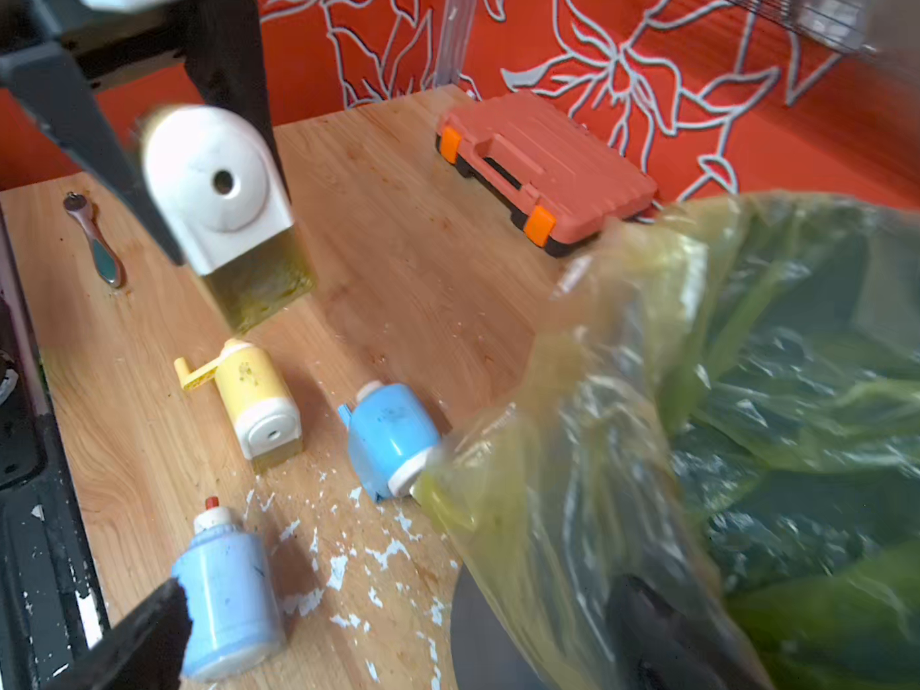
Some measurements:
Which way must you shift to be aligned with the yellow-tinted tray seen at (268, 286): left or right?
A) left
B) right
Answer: A)
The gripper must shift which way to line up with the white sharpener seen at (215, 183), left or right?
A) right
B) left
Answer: B)
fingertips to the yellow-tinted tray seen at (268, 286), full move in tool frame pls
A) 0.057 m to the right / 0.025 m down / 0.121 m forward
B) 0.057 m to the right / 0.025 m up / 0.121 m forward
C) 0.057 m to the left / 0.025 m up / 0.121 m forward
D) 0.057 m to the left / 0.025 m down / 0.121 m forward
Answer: C)
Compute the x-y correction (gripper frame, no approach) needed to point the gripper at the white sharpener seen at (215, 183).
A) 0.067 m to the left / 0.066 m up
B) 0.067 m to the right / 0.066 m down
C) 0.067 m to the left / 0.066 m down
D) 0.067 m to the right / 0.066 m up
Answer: A)
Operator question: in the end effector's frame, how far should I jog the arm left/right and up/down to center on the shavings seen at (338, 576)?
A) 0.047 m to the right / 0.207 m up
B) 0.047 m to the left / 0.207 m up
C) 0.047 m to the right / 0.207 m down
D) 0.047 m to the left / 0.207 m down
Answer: D)
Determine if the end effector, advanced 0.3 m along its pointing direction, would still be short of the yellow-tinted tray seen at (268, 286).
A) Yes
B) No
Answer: B)
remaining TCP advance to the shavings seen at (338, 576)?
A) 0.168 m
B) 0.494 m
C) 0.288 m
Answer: A)
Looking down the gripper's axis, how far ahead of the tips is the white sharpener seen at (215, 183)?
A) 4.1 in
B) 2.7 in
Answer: A)
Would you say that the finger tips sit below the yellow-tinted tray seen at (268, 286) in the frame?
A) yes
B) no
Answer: A)
